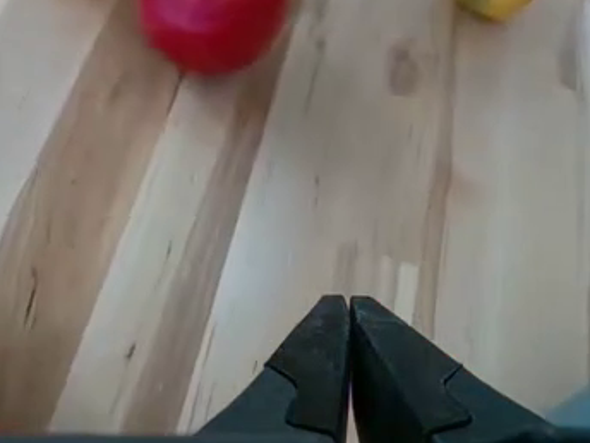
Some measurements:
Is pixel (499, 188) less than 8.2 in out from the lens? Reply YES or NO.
NO
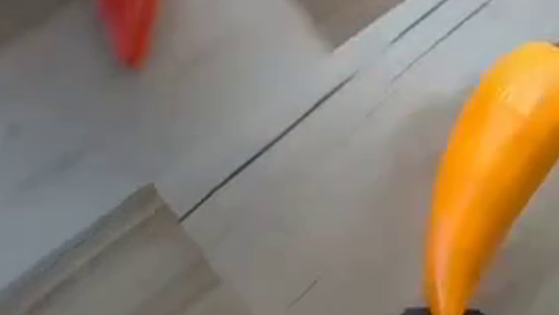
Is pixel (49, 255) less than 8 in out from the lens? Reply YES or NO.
YES
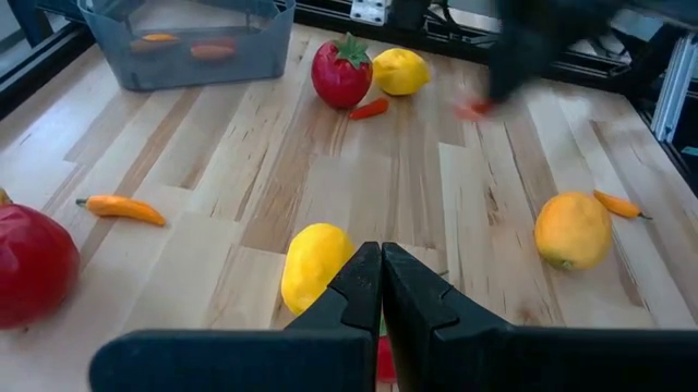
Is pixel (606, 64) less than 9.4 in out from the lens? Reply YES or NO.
NO
